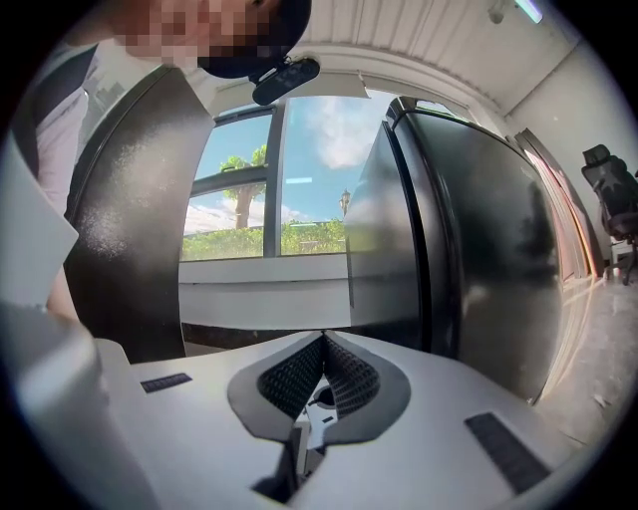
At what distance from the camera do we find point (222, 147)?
1.029 meters

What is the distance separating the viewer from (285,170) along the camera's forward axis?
989 mm

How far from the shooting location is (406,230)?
0.133 metres

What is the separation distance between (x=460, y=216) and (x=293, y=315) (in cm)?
60.4

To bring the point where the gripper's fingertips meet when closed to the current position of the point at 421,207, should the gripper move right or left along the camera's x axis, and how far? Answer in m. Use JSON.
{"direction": "right", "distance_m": 0.090}

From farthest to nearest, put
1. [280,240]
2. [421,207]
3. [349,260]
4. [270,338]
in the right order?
1. [280,240]
2. [270,338]
3. [349,260]
4. [421,207]

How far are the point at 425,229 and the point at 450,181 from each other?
0.143 ft

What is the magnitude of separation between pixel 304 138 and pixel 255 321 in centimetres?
130.4

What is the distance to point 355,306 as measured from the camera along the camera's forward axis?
0.394 m

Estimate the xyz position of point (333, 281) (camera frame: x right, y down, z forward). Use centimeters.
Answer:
(4.2, 9.9, 59.8)

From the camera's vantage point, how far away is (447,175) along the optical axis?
8.9cm

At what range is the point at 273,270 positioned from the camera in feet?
1.882

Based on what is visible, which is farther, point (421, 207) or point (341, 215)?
point (341, 215)

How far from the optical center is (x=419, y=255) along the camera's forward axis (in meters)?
0.118

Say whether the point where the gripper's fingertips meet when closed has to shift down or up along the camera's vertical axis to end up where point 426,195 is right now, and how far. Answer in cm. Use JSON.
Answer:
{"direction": "up", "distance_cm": 10.2}

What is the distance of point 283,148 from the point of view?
0.980m

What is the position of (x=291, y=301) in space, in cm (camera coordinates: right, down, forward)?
(-12.6, 18.0, 58.7)

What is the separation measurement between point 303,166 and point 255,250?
68.9 cm

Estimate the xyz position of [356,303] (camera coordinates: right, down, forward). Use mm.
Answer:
(88, 123, 383)

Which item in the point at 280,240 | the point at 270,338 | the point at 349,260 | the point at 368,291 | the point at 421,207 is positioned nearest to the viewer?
the point at 421,207

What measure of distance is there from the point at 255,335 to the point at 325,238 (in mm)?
670

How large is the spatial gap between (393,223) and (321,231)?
82.2 centimetres

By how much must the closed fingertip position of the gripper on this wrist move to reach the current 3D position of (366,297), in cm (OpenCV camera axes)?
(9.3, 2.7, 18.0)

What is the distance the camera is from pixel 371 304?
0.258 metres

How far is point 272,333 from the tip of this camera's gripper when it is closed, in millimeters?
551

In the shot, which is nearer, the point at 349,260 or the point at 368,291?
the point at 368,291

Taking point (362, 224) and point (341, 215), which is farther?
point (341, 215)
